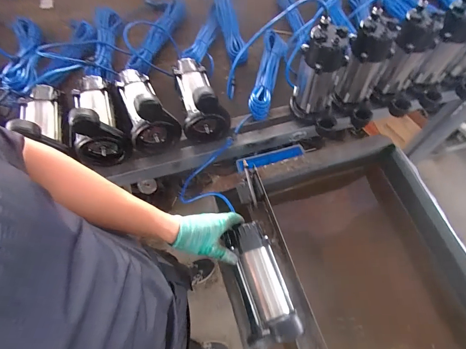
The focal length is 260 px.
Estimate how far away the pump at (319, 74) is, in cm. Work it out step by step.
Opposite edges: (329, 17), (305, 124)
True span ~ 28.5 cm
Apparent span = sqrt((329 - 305)**2 + (124 - 17)**2) = 110 px
Distance from the camera = focal length * true span / apparent span = 260 * 28.5 / 110 = 67.4 cm
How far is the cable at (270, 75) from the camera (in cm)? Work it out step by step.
Opposite edges: (278, 34), (257, 120)
True span ~ 27.7 cm
Apparent span = sqrt((278 - 257)**2 + (120 - 34)**2) = 89 px
Distance from the camera = focal length * true span / apparent span = 260 * 27.7 / 89 = 80.9 cm
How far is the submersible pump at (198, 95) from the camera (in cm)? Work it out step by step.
Opposite edges: (190, 58), (205, 142)
True span ~ 23.1 cm
Apparent span = sqrt((205 - 190)**2 + (142 - 58)**2) = 85 px
Distance from the camera = focal length * true span / apparent span = 260 * 23.1 / 85 = 70.7 cm
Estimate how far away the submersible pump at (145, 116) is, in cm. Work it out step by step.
Opposite edges: (120, 72), (169, 147)
True span ~ 22.9 cm
Apparent span = sqrt((169 - 120)**2 + (147 - 72)**2) = 90 px
Distance from the camera = focal length * true span / apparent span = 260 * 22.9 / 90 = 66.2 cm
